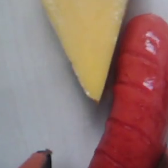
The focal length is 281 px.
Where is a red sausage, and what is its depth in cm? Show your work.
Position in the image: (136, 124)
Edges: (109, 116), (167, 133)
Size in the image = sqrt((167 - 109)^2 + (133 - 116)^2) = 60 px
Actual size: about 2.5 cm
Depth = focal length * actual size / size in the image = 281 * 2.5 / 60 = 11.7 cm
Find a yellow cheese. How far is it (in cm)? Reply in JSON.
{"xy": [86, 16], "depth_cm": 10.1}
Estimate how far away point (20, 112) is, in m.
0.142
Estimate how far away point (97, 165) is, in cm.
11.5
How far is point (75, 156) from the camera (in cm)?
14.1
